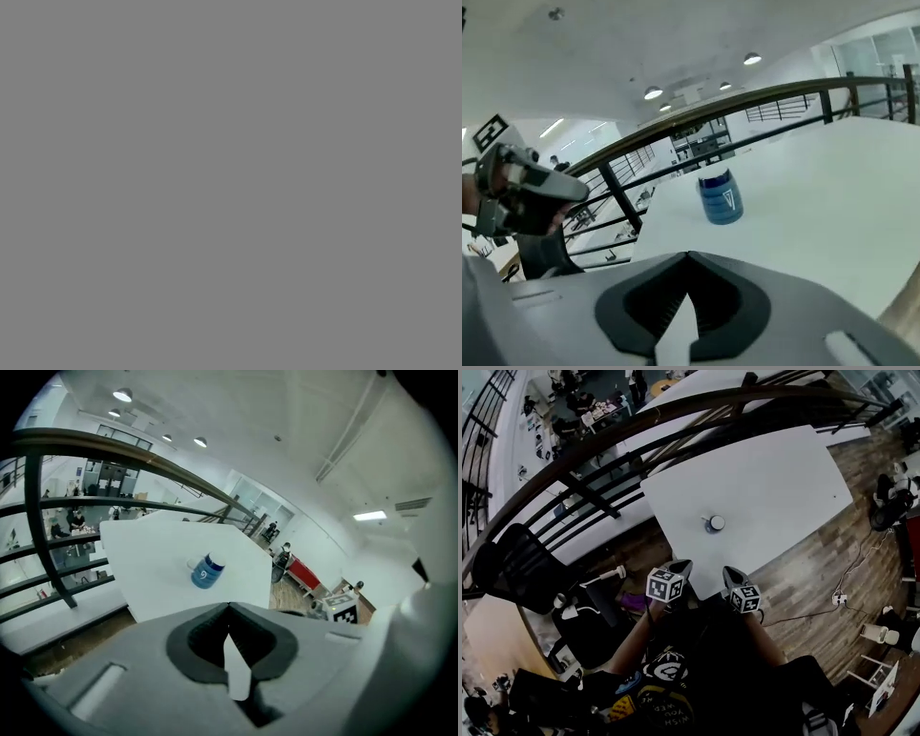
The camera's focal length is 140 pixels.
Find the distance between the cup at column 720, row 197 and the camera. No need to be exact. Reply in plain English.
23 cm or so.
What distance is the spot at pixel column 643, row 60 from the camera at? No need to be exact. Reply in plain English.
I'd estimate 297 cm.
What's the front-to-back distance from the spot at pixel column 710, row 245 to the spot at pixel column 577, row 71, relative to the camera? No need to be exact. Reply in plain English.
I'd say 181 cm.
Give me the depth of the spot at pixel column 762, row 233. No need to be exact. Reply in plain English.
21 cm, roughly.
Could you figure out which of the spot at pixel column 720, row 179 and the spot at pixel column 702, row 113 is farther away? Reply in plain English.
I'd go with the spot at pixel column 702, row 113.
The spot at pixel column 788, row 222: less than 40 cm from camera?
yes
